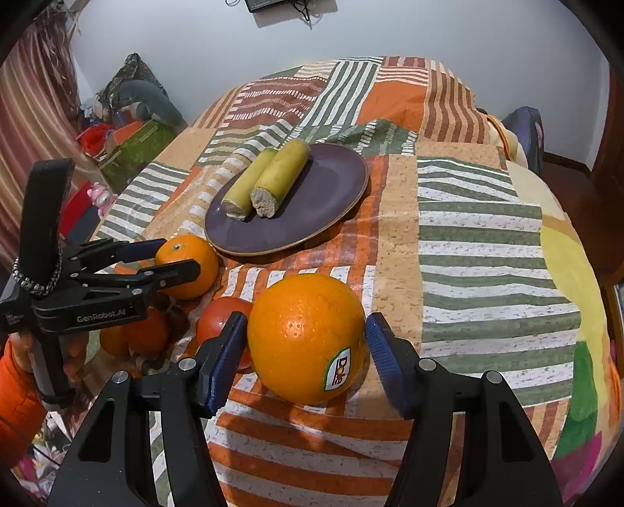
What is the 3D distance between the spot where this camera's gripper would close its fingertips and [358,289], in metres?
0.044

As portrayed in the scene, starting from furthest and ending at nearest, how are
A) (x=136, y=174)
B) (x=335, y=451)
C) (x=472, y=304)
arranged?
(x=136, y=174), (x=472, y=304), (x=335, y=451)

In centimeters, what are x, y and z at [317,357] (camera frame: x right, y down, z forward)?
(0.5, 4.0, 9.1)

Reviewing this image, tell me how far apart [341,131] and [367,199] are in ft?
0.639

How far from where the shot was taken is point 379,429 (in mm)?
102

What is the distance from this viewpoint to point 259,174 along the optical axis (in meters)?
0.272

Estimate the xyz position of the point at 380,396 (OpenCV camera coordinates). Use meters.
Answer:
(0.042, 0.077, 0.115)

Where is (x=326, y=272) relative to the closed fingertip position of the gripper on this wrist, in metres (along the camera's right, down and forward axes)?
(0.015, -0.027, 0.046)

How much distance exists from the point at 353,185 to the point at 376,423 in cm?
20.2

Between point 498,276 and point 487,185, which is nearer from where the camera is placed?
point 498,276

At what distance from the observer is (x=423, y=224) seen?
0.180 m

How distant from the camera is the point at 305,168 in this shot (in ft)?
0.929

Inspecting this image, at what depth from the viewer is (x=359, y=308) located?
113 millimetres

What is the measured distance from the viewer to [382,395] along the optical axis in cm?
11.5

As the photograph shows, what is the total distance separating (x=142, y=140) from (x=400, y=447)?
169.6 centimetres

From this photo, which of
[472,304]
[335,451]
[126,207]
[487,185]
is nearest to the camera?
[335,451]

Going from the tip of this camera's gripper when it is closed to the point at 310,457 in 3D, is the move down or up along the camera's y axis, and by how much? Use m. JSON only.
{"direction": "down", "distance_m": 0.072}

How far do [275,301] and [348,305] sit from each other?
3.3 cm

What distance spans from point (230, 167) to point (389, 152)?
0.218 meters

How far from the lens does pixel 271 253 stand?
8.51 inches

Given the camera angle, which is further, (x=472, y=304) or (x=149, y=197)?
(x=149, y=197)

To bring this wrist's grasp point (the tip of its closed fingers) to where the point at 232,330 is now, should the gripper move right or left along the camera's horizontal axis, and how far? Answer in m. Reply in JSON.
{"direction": "left", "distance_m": 0.032}

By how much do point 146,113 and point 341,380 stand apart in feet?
5.722

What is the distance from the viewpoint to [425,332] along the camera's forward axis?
122mm

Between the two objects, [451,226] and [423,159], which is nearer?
[451,226]

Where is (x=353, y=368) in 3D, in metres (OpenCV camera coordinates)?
(0.022, 0.051, 0.102)

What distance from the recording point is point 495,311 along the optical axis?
11.3 centimetres
